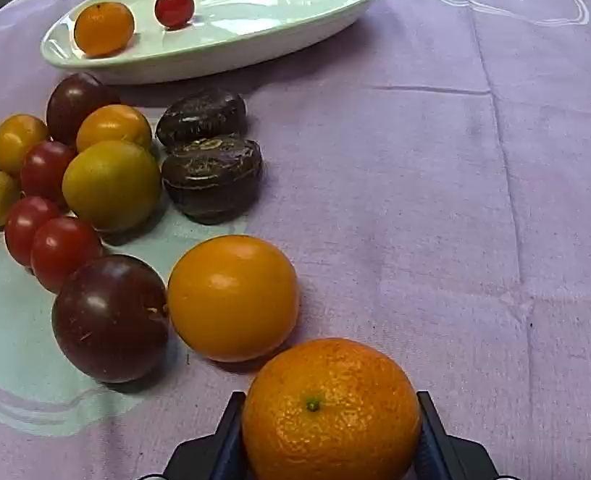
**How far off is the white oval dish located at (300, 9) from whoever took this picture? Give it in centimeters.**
30.2 centimeters

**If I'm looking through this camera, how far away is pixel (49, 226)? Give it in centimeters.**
14.7 centimeters

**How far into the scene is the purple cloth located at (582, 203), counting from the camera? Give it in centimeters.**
16.3 centimeters

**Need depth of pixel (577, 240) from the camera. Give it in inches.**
5.9 inches

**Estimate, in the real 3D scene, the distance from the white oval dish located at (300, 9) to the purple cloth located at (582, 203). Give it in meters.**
0.240 meters

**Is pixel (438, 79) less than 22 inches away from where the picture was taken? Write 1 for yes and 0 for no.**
1

